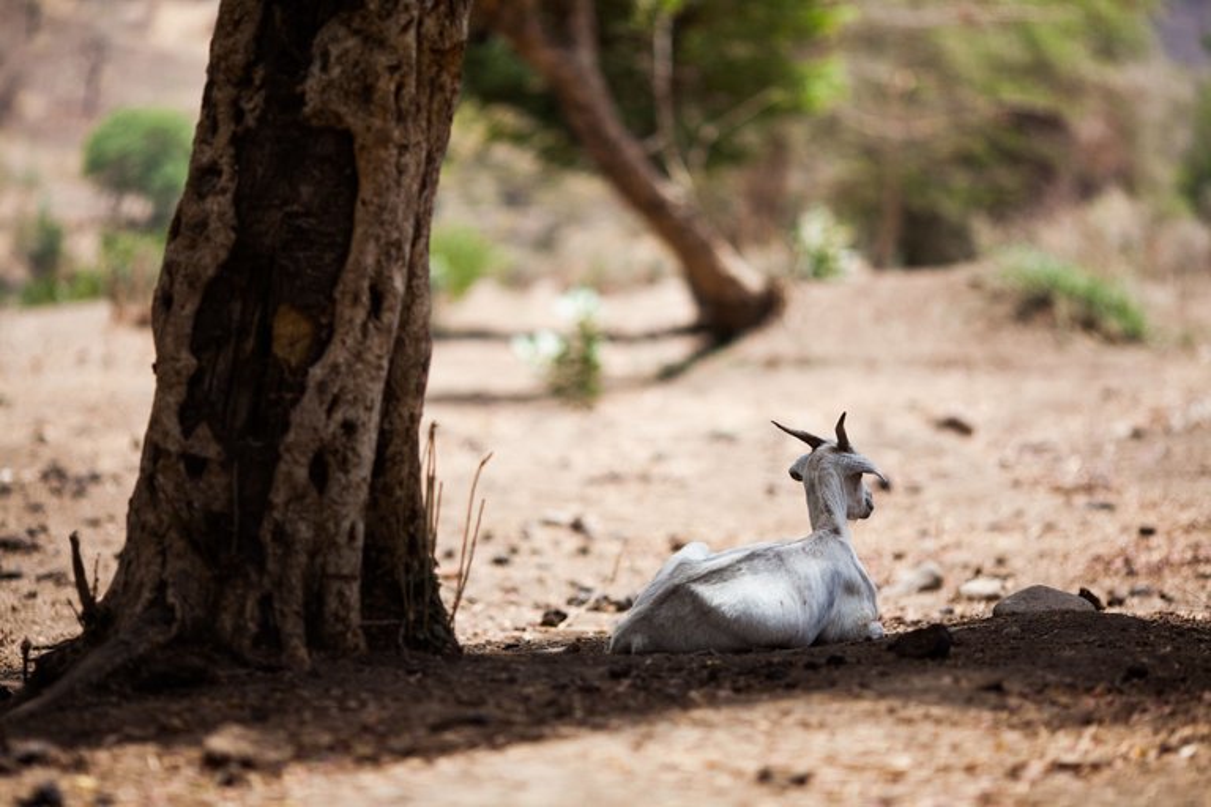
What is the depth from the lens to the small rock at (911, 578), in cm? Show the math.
Edges: (885, 587), (943, 577)
Actual size parallel to the image plane: about 26.7 cm
Size in pixels = sqrt((943 - 885)^2 + (587 - 577)^2) = 59 px
Focal length: about 2920 px
Depth = focal length * actual size / size in pixels = 2920 * 26.7 / 59 = 1321.4 cm
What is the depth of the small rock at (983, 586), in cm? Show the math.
Edges: (958, 588), (1004, 588)
Actual size parallel to the image plane: about 20.2 cm
Size in pixels = 1004 - 958 = 46 px
Depth = focal length * actual size / size in pixels = 2920 * 20.2 / 46 = 1282.3 cm
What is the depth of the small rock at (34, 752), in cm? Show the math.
Edges: (7, 753), (61, 752)
Actual size parallel to the image plane: about 12.2 cm
Size in pixels = sqrt((61 - 7)^2 + (753 - 752)^2) = 54 px
Depth = focal length * actual size / size in pixels = 2920 * 12.2 / 54 = 659.7 cm
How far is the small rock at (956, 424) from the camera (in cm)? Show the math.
Edges: (935, 419), (974, 431)
Actual size parallel to the image plane: about 29.7 cm
Size in pixels = sqrt((974 - 935)^2 + (431 - 419)^2) = 41 px
Depth = focal length * actual size / size in pixels = 2920 * 29.7 / 41 = 2115.2 cm
